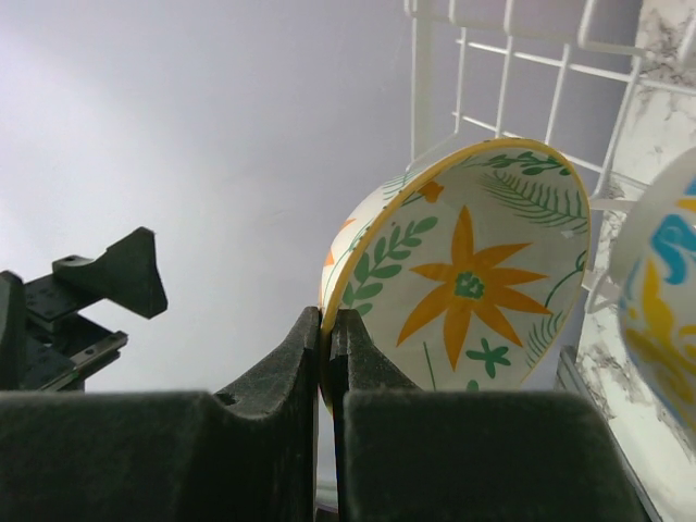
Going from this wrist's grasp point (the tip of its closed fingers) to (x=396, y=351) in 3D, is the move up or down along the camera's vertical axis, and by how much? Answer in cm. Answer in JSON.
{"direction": "down", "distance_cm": 2.0}

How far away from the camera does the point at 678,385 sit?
0.111 meters

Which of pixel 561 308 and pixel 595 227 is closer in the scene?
pixel 561 308

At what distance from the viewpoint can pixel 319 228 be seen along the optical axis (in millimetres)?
580

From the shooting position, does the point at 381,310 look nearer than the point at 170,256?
Yes

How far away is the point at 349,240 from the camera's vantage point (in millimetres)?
131

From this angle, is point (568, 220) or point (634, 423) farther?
point (634, 423)

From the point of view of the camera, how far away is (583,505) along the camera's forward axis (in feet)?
0.097

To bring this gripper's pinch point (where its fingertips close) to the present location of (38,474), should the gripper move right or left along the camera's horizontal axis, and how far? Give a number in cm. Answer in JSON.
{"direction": "left", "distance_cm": 1.6}

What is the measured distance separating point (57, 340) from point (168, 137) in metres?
0.351

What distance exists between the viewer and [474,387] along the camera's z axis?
18.9 cm

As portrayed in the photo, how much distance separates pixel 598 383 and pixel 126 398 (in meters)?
0.536

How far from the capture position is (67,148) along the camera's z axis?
0.611 m

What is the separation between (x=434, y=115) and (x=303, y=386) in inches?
18.87

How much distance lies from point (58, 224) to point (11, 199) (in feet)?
0.286

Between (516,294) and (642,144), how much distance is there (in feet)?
0.994

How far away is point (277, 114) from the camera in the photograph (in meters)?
0.536

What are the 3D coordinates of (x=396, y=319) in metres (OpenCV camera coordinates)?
(0.020, 0.024, 0.185)

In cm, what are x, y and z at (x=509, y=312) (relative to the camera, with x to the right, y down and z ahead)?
(7.3, 2.3, 19.5)

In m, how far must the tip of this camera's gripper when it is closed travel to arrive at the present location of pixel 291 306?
0.490

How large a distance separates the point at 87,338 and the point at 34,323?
0.119 ft

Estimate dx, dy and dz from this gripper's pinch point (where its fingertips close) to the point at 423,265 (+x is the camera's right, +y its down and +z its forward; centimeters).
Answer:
(3.9, -1.7, 3.7)

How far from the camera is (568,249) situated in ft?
0.602

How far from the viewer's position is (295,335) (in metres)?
0.114

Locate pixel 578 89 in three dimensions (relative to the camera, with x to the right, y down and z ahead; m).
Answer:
(0.249, -0.189, 0.462)

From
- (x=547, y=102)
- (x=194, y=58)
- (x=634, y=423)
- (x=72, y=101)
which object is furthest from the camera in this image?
(x=72, y=101)

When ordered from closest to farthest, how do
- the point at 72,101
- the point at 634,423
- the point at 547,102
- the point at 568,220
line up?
the point at 568,220
the point at 634,423
the point at 547,102
the point at 72,101
